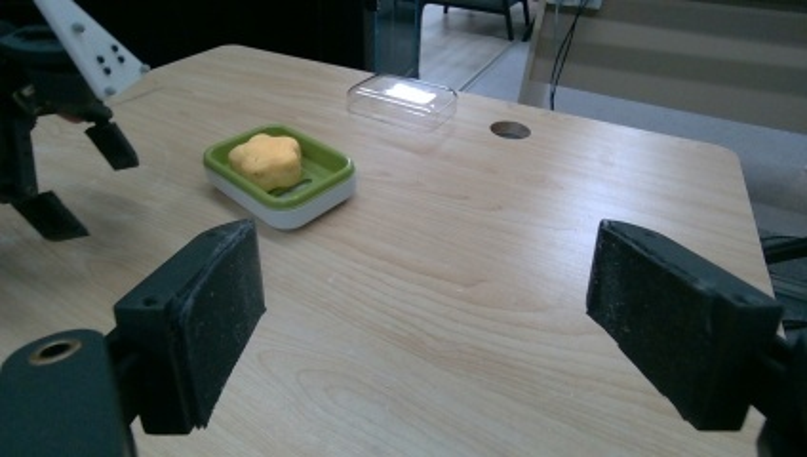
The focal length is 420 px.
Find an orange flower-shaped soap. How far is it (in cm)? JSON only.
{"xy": [267, 157], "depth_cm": 36.0}
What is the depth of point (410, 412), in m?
0.236
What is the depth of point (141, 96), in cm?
57.0
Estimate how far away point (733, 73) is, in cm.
124.4
